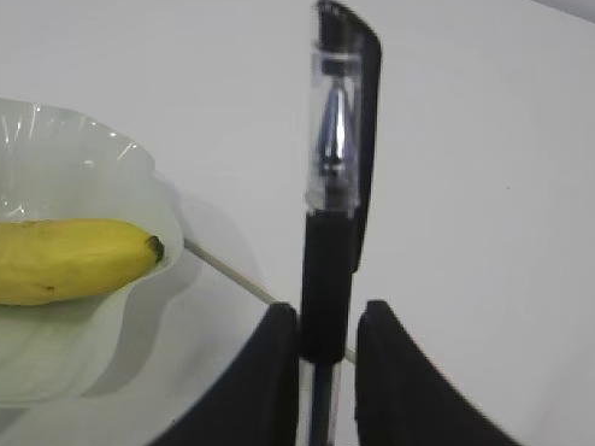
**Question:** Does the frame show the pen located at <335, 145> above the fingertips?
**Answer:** Yes.

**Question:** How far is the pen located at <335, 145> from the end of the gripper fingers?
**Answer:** 0.040 meters.

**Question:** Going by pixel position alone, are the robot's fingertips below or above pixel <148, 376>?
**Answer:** Above.

